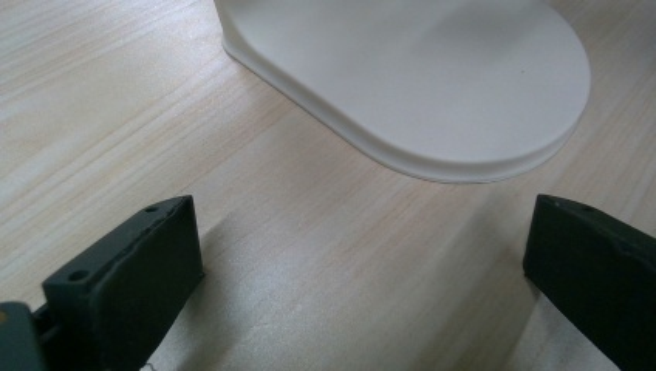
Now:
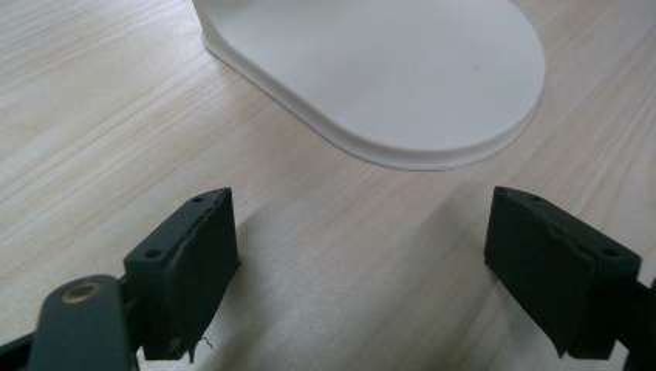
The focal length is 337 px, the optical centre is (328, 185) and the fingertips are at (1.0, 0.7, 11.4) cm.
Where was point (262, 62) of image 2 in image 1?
[284, 64]
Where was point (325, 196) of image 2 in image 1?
[353, 211]
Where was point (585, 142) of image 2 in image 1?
[626, 148]
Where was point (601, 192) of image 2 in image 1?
[647, 201]
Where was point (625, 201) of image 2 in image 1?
out of view
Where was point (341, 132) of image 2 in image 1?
[371, 139]
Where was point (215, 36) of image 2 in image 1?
[236, 36]
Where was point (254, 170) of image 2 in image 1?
[275, 184]
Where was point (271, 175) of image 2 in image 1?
[294, 189]
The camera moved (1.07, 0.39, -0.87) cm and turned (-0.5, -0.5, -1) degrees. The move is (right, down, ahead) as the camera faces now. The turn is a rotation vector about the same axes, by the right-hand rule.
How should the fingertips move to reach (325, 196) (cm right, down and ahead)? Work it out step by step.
Same point in image 1: (353, 211)
Lens distortion: small
Without the rotation = (353, 211) rotated by (0.5, 0.5, 1) degrees = (356, 209)
Parallax in x = 356 - 325 = 31 px
Pixels from centre = 356 - 328 = 28 px
Depth = (focal length * move right - pixels from centre * move ahead) / parallax = (337 * 1.07 - 28 * (-0.87)) / 31 = (360.59 - (-24.36)) / 31 = 384.95 / 31 = 12.4 cm
Right of the camera = (x - centre x) * depth / focal length = (325 - 328) * 12.4 / 337 = -0.1 cm
Down from the camera = (y - centre y) * depth / focal length = (196 - 185) * 12.4 / 337 = 0.4 cm
Offset = (right, down, depth) - fingertips = (-0.1, 0.4, 12.4) - (1.0, 0.7, 11.4) = (-1.1, -0.3, 1.0) cm
Between the fingers? maybe
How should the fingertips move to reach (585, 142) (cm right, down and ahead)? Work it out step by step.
Same point in image 1: (626, 148)
Lens distortion: small
Without the rotation = (626, 148) rotated by (0.5, 0.5, 1) degrees = (632, 150)
Parallax in x = 632 - 585 = 47 px
Pixels from centre = 632 - 328 = 304 px
Depth = (focal length * move right - pixels from centre * move ahead) / parallax = (337 * 1.07 - 304 * (-0.87)) / 47 = (360.59 - (-264.48)) / 47 = 625.07 / 47 = 13.3 cm
Right of the camera: about 10.3 cm
Down from the camera: about -1.7 cm
Offset = (right, down, depth) - fingertips = (10.3, -1.7, 13.3) - (1.0, 0.7, 11.4) = (9.3, -2.4, 1.9) cm
Between the fingers? no
